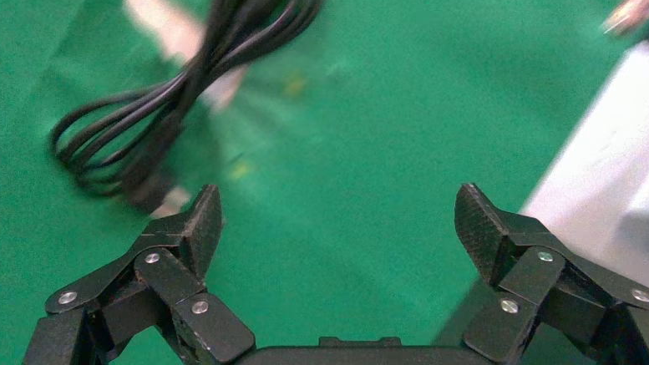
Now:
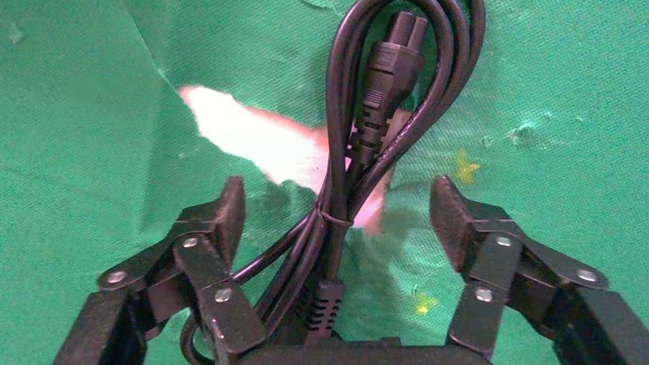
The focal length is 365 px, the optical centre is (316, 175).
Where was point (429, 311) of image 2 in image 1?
[247, 173]
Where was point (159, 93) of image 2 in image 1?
out of view
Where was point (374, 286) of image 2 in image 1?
[208, 149]
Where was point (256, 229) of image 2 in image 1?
[143, 80]
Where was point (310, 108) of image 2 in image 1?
[207, 10]
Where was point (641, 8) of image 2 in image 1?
[412, 21]
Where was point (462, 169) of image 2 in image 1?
[292, 81]
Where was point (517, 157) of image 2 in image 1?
[328, 85]
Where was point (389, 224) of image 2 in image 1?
[236, 103]
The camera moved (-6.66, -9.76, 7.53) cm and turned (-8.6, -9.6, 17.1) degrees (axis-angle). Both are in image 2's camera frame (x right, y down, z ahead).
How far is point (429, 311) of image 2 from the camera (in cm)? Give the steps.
Same point in image 1: (247, 173)
Lens distortion: small
With the camera's turn undone = (247, 173) rotated by (8.6, 9.6, -17.1) degrees = (302, 130)
Disparity in y = 130 - 311 = -181 px
Pixels from centre = 130 - 175 = -45 px
Depth = (focal length * move down - pixels from centre * move ahead) / disparity = (365 * (-9.76) - (-45) * 7.53) / (-181) = (-3562.4 - (-338.85)) / (-181) = -3223.55 / (-181) = 17.8 cm
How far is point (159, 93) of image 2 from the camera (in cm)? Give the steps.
Same point in image 1: out of view, so can't triangulate
Estimated depth ~ 16.6 cm
